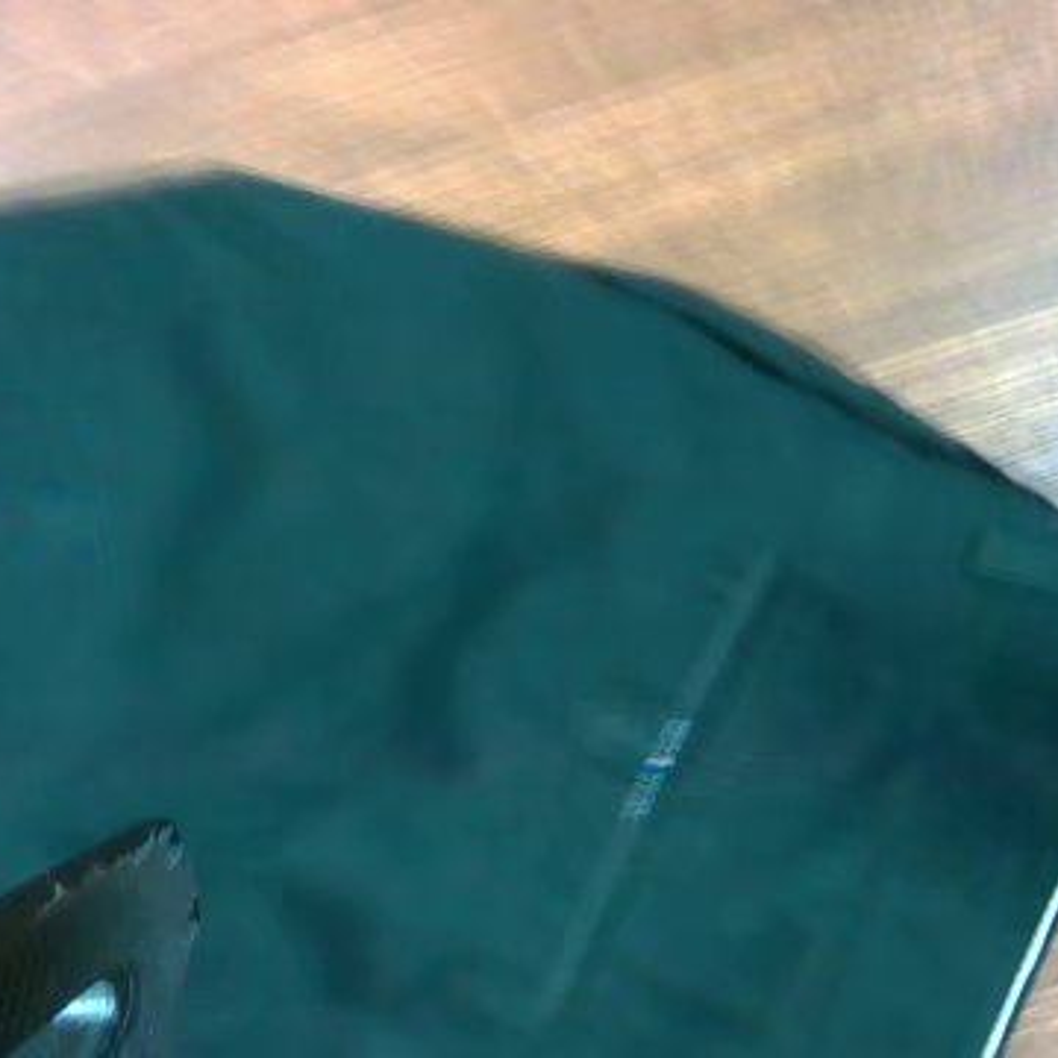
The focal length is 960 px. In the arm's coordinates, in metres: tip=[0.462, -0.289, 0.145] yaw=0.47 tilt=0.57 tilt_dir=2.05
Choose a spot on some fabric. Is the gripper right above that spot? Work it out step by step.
Fabric: pixel (310, 527)
Spot straight below the gripper: (659, 734)
Gap right in the picture ~ -0.089 m
Gap up in the picture ~ 0.051 m
Picture right, in the arm's axes = (cos(yaw), sin(yaw)) = (cos(0.47), sin(0.47)) = (0.892, 0.453)
Picture up, in the arm's axes = (-sin(yaw), cos(yaw)) = (-0.453, 0.892)
Move = gap right * picture right + gap up * picture up = -0.089 * (0.892, 0.453) + 0.051 * (-0.453, 0.892) = (-0.102, 0.005) m
Target = tip + move = (0.462, -0.289) + (-0.102, 0.005) = (0.360, -0.284) m
Distance to move = sqrt((-0.102)**2 + 0.005**2) = 0.102 m
Lined up (within 0.02 m)? 0.102 >= 0.02, so no
